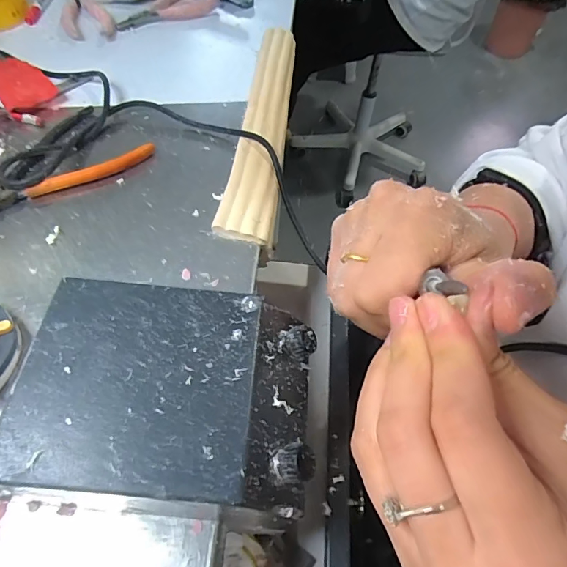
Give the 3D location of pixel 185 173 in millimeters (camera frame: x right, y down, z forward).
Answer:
(-82, -92, 347)

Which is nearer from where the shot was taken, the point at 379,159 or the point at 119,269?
the point at 119,269

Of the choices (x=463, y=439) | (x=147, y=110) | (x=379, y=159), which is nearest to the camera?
(x=463, y=439)

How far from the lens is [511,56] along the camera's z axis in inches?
77.91

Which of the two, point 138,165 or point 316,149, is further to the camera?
point 316,149

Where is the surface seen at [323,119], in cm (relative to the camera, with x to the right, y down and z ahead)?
(15.6, -64.4, 162.1)

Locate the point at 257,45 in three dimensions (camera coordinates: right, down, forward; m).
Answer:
(-0.030, -0.272, 0.466)

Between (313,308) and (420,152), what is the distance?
1.618 metres

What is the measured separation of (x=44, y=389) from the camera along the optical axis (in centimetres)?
15.9

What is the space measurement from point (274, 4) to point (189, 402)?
55.6cm

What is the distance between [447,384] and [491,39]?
7.388 feet

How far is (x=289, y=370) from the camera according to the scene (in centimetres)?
18.8

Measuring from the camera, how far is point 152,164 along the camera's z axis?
0.349m

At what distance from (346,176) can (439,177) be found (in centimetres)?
72.6

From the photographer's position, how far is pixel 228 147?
37.0 centimetres

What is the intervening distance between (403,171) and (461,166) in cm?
64.2

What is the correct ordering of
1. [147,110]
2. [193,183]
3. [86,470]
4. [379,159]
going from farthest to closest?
[379,159]
[147,110]
[193,183]
[86,470]

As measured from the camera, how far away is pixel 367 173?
1460 millimetres

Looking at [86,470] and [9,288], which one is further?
[9,288]

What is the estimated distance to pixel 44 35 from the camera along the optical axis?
1.455ft

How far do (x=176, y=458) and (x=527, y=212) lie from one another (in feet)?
0.948

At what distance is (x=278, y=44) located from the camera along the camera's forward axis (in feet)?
1.508

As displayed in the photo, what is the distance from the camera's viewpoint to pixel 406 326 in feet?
0.471
